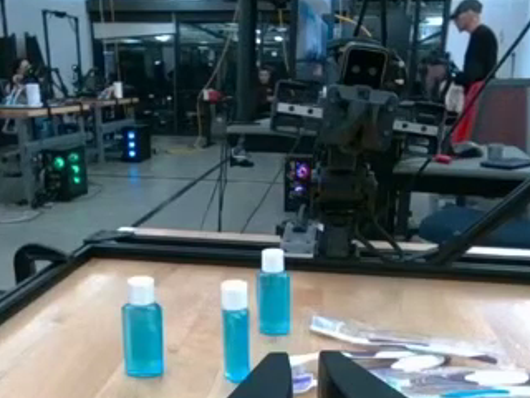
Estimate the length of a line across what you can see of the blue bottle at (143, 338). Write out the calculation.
Real size ≈ 9.2 cm
Endpoints: (143, 277), (143, 377)
Apparent size = 377 - 277 = 100 px
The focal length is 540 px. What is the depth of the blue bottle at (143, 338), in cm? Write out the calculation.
Distance = focal length * real size / apparent size = 540 * 9.2 / 100 = 49.7 cm
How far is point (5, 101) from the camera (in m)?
4.592
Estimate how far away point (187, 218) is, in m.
4.256
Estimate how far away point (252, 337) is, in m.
0.559
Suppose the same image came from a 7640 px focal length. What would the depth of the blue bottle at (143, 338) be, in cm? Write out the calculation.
Distance = focal length * real size / apparent size = 7640 * 9.2 / 100 = 702.9 cm
